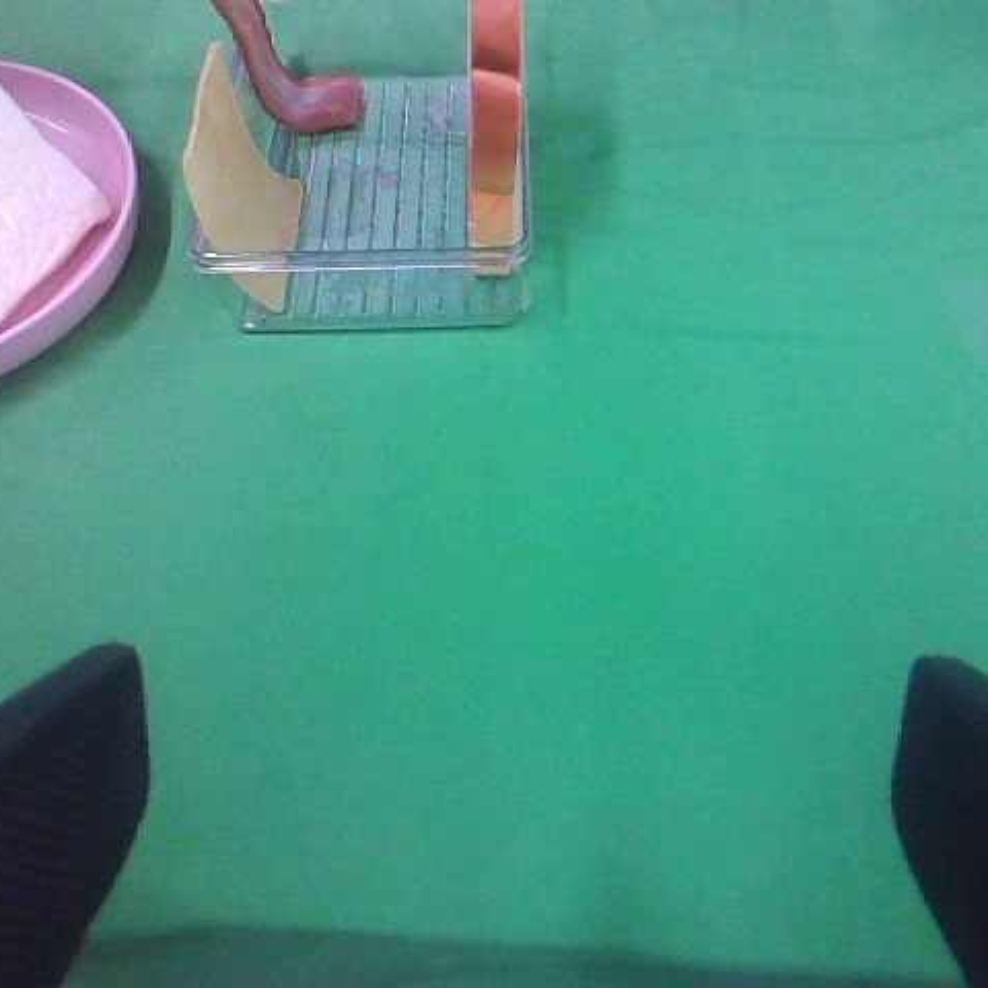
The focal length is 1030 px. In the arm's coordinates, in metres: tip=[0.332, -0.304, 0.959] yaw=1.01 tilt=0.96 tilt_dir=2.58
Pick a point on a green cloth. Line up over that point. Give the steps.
Green cloth: pixel (532, 626)
Going straight down, the gripper lands at: (511, 985)
Error right in the image ≈ 0.006 m
Error up in the image ≈ 0.109 m
Image right, in the arm's axes = (cos(yaw), sin(yaw)) = (cos(1.01), sin(1.01)) = (0.532, 0.847)
Image up, in the arm's axes = (-sin(yaw), cos(yaw)) = (-0.847, 0.532)
Move = error right × image right + error up × image up = 0.006 × (0.532, 0.847) + 0.109 × (-0.847, 0.532) = (-0.089, 0.063) m
New position = tip + move = (0.332, -0.304) + (-0.089, 0.063) = (0.243, -0.241) m
Distance to move = √((-0.089)² + 0.063²) = 0.109 m
Lined up to begin with (within 0.02 m)? 0.109 ≥ 0.02, so no
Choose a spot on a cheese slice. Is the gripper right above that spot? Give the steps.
Cheese slice: pixel (248, 204)
Going straight down, the gripper lands at: (511, 985)
Error right in the image ≈ -0.111 m
Error up in the image ≈ 0.286 m
Image right, in the arm's axes = (cos(yaw), sin(yaw)) = (cos(1.01), sin(1.01)) = (0.532, 0.847)
Image up, in the arm's axes = (-sin(yaw), cos(yaw)) = (-0.847, 0.532)
Move = error right × image right + error up × image up = -0.111 × (0.532, 0.847) + 0.286 × (-0.847, 0.532) = (-0.301, 0.058) m
New position = tip + move = (0.332, -0.304) + (-0.301, 0.058) = (0.031, -0.246) m
Distance to move = √((-0.301)² + 0.058²) = 0.307 m
Lined up (within 0.02 m)? 0.307 ≥ 0.02, so no
